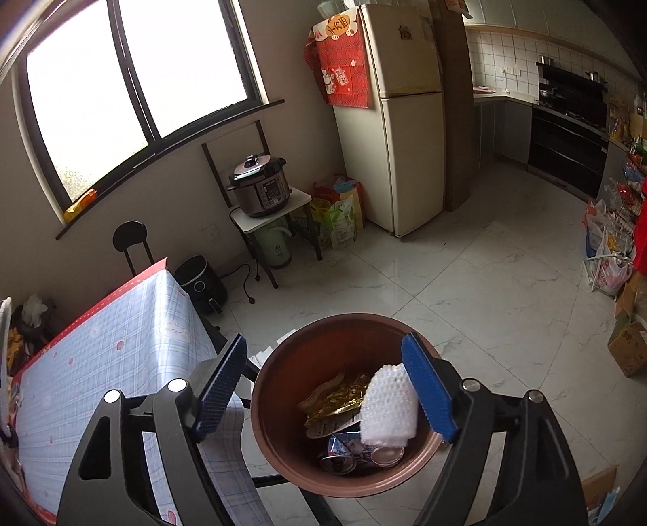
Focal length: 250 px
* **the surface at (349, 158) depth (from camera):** 1.46 meters
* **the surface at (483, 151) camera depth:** 1.80 meters
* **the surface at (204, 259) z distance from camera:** 1.35 meters
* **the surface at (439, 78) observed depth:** 0.98 meters
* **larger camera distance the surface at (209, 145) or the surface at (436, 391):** The surface at (209, 145)
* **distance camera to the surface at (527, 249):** 1.20 meters
